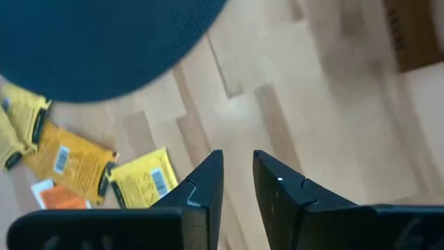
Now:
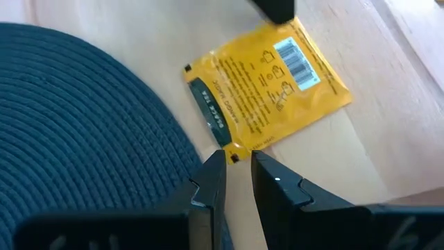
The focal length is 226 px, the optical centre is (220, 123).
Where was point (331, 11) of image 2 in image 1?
out of view
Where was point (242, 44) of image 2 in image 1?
out of view
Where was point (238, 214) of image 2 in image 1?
out of view
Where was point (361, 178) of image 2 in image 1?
out of view
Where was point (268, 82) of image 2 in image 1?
out of view
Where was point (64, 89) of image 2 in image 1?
out of view
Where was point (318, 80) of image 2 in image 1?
out of view
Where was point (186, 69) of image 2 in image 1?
out of view
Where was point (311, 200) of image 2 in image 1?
on the gripper
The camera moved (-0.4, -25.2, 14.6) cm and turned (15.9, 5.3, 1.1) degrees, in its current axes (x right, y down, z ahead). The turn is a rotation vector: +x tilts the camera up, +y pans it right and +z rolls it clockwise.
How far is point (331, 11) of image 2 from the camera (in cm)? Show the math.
Same point in image 1: out of view, so can't triangulate
Depth by eye ≈ 13.3 cm
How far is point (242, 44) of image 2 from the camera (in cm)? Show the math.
Same point in image 1: out of view, so can't triangulate
Depth by eye ≈ 13.3 cm
